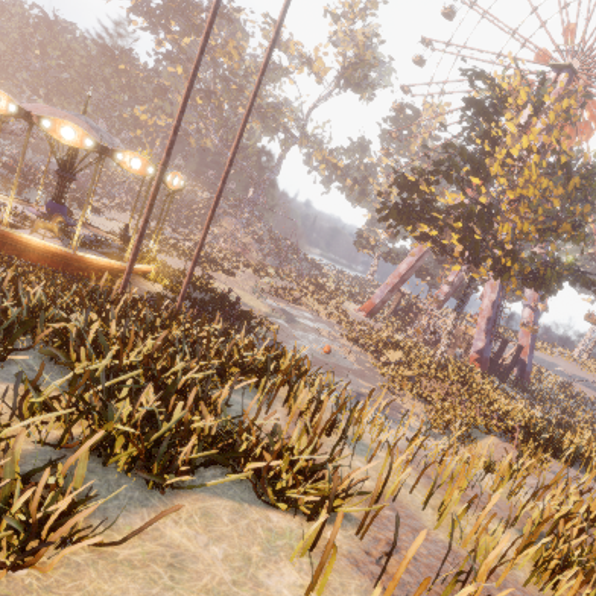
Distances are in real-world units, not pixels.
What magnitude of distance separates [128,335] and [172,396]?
5.81 feet

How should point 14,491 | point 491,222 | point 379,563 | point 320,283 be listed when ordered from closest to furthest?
point 14,491 → point 379,563 → point 491,222 → point 320,283

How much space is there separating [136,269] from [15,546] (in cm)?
1592

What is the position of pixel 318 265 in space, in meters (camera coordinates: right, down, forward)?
(3.42, -4.37, 73.48)

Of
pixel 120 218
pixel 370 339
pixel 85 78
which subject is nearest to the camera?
pixel 370 339

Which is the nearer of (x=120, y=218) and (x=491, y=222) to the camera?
(x=491, y=222)

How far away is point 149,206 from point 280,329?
16.7m

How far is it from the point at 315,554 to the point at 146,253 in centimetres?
1806

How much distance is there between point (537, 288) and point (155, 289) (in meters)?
20.3

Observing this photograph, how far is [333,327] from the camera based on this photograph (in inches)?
1475

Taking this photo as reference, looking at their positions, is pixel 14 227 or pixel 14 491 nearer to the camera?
pixel 14 491

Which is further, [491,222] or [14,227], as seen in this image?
[491,222]

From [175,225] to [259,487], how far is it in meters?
50.6

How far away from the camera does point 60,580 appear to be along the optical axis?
449cm

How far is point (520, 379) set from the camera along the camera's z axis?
43.6m

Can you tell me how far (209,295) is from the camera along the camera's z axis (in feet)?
82.7

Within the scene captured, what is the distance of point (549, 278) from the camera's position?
2598cm

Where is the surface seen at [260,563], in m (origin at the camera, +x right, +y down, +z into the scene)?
(-0.45, 3.23, 5.59)

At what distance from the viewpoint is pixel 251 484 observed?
288 inches

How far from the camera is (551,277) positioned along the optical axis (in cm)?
2590

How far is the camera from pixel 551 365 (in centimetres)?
6466

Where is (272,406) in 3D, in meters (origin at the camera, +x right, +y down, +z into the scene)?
(-0.53, 2.50, 10.92)

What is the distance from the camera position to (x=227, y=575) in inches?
205
